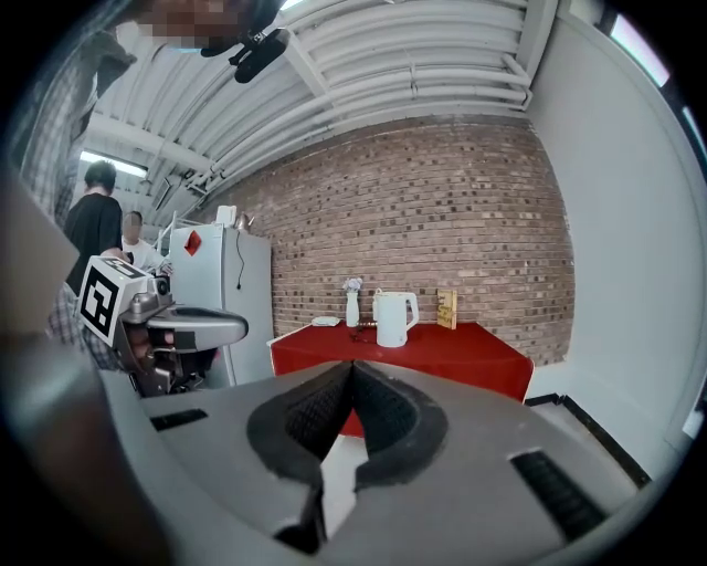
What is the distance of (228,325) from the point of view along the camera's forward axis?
15.1 centimetres

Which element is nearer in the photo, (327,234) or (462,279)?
(462,279)

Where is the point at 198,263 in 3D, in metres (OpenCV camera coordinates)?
(-1.308, -0.145, 1.102)

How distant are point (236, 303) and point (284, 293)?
1.536 feet

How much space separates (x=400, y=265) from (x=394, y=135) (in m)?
1.16

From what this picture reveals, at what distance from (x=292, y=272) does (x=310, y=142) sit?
140.7 centimetres

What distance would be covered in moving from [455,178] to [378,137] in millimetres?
769

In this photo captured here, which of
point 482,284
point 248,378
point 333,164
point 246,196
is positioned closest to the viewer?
point 482,284

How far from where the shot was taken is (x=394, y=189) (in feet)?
3.86

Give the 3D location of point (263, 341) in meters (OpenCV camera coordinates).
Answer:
(-0.822, 0.551, 1.369)

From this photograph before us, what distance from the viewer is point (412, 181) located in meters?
1.13

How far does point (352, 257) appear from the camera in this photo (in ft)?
4.26

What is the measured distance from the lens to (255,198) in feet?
5.59

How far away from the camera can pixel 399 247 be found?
1179 millimetres

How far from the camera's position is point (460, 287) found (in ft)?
3.40

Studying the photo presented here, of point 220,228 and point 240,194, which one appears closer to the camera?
point 220,228

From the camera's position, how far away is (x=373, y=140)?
122.1 centimetres
